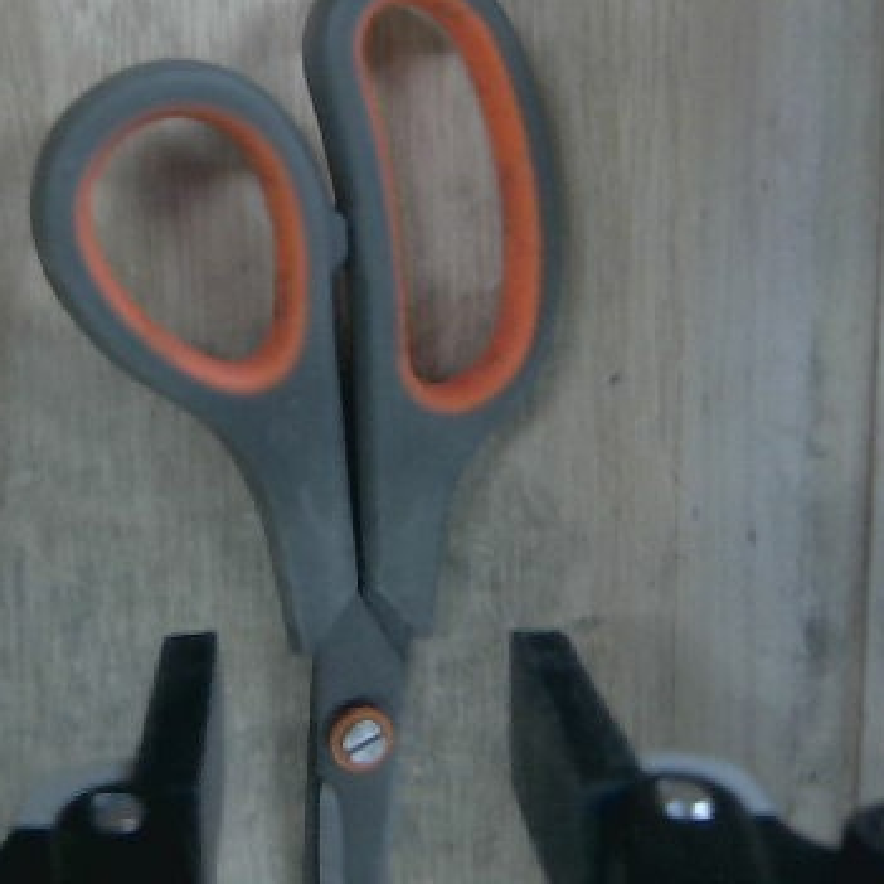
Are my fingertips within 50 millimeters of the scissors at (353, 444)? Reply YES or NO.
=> YES
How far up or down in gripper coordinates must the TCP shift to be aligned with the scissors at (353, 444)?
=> up 30 millimeters
